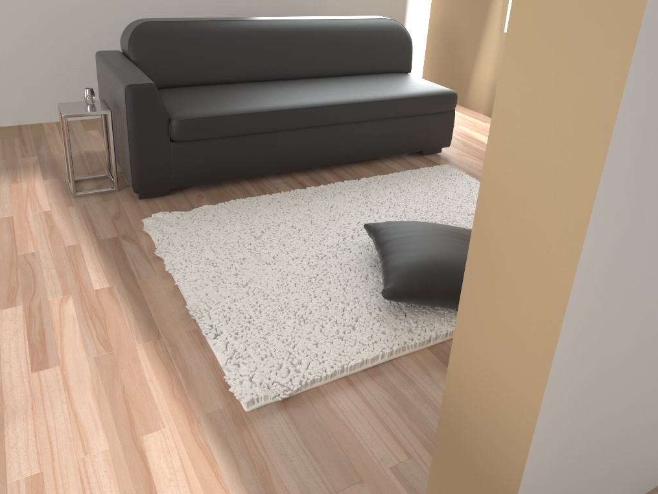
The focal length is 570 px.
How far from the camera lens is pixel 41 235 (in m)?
2.72

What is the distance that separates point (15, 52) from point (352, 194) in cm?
260

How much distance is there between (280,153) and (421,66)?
9.27 feet

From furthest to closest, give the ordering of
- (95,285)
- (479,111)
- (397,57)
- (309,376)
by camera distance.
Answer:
(479,111), (397,57), (95,285), (309,376)

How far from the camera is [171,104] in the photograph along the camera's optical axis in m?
3.10

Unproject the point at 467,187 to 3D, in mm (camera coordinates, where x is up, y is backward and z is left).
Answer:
(362, -3444, -842)

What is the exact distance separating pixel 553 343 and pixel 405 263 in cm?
123

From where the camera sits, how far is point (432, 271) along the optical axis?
2.27 metres

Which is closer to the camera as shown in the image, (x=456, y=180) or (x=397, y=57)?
(x=456, y=180)

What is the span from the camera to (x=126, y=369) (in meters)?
1.99

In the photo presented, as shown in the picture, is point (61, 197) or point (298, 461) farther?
point (61, 197)

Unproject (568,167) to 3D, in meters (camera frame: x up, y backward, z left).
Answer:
(0.13, -0.96, -0.41)

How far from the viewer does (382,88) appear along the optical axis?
3.69 metres

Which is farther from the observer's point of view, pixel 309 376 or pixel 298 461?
pixel 309 376

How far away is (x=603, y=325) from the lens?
1.13m

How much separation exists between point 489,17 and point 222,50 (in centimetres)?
248

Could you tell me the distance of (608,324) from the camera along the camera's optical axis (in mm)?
1139

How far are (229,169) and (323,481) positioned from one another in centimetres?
199

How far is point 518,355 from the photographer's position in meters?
1.17

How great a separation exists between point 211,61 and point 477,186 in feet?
6.01

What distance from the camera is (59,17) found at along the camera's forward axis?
3.84 m

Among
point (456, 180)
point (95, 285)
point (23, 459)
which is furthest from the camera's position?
point (456, 180)

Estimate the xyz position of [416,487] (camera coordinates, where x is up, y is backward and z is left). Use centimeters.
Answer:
(-65, -166, -24)
